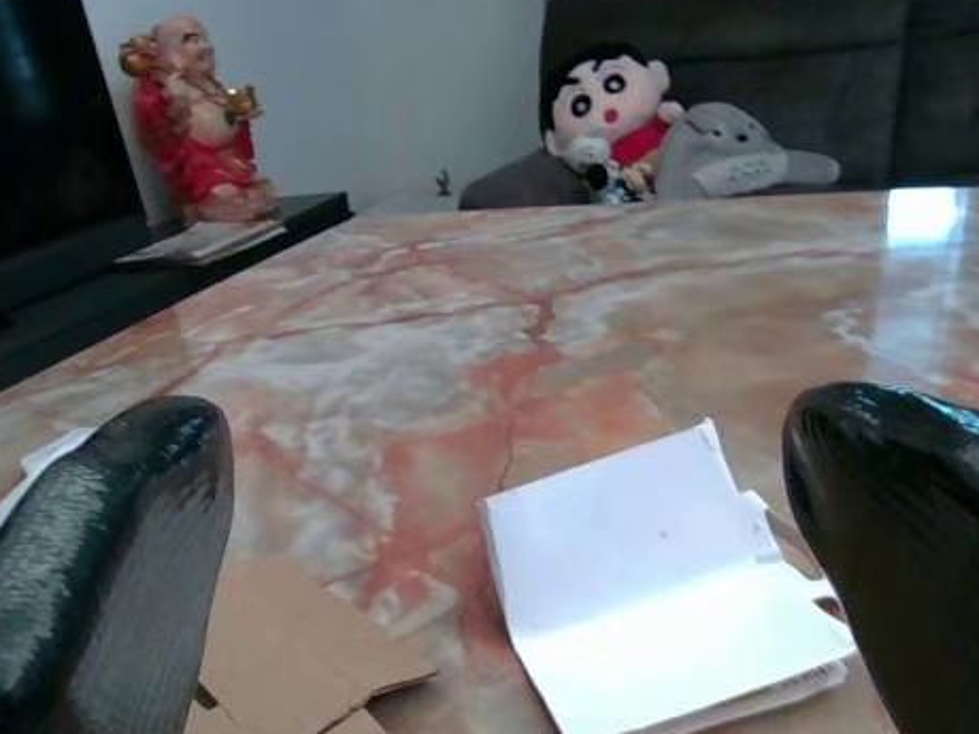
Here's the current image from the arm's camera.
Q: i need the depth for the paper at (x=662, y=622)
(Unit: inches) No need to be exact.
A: 10 in
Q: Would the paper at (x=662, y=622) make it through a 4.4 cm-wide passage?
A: no
